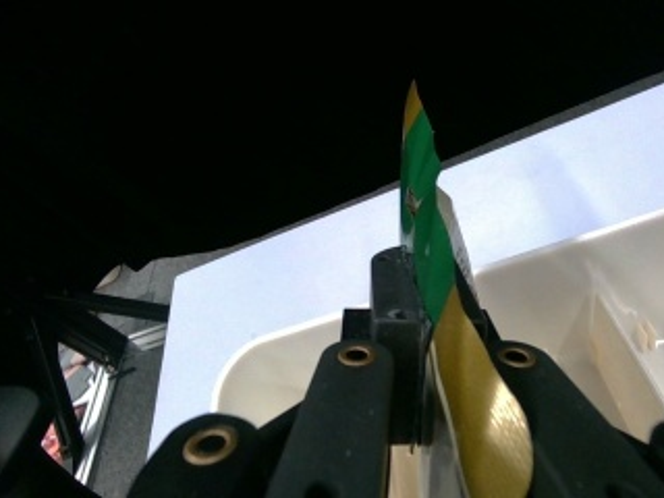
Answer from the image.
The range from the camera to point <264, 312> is 35 cm.
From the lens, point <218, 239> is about 128 cm away.
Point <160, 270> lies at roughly 160 cm from the camera.
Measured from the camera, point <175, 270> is 156 cm away.
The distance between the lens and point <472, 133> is 102 cm.
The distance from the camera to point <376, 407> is 6 cm.
